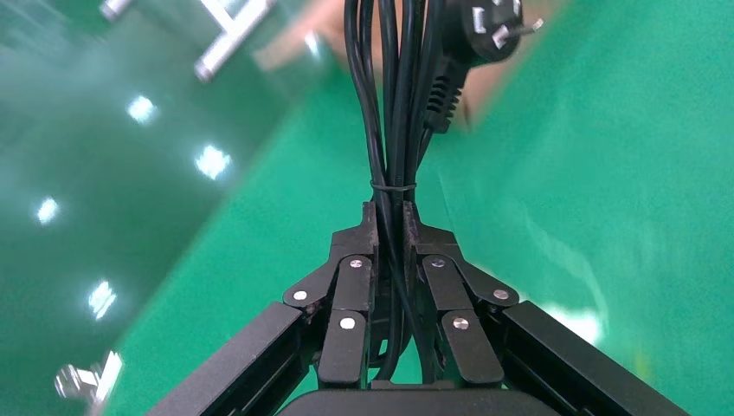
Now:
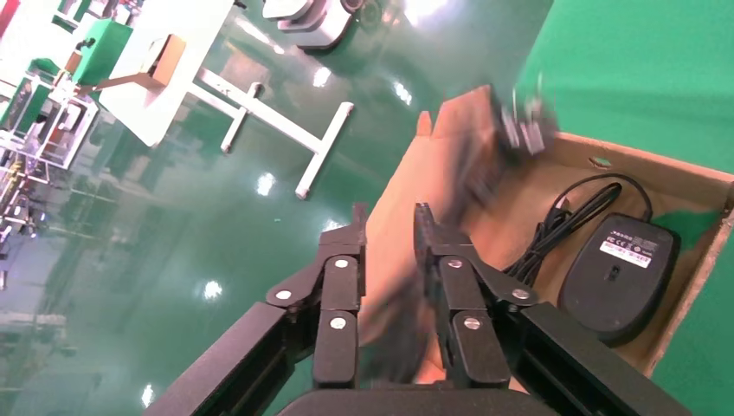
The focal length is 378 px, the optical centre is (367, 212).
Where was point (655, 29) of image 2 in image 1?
out of view
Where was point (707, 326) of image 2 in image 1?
[566, 49]
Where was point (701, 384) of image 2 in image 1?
[557, 80]
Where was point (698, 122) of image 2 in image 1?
out of view
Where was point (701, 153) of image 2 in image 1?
out of view
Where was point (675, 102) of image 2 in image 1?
out of view
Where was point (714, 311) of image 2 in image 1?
[572, 40]
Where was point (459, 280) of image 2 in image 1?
on the gripper
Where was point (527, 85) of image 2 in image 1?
out of view
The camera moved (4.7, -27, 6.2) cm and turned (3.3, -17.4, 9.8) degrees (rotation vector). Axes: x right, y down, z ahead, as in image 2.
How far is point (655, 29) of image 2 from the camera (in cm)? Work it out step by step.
Same point in image 1: out of view, so can't triangulate
Depth by eye ≈ 33.8 cm
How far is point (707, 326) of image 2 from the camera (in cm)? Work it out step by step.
Same point in image 1: (566, 49)
Lens distortion: small
Corrected for the turn = (566, 49) rotated by (-3.3, 17.4, -9.8) degrees = (697, -8)
Parallax in y = -8 - 326 = -334 px
Pixels from centre = -8 - 212 = -220 px
Depth = (focal length · move down - pixels from centre · move ahead) / parallax = (378 · (-27) - (-220) · 6.2) / (-334) = (-10206 - (-1364)) / (-334) = -8842 / (-334) = 26.5 cm
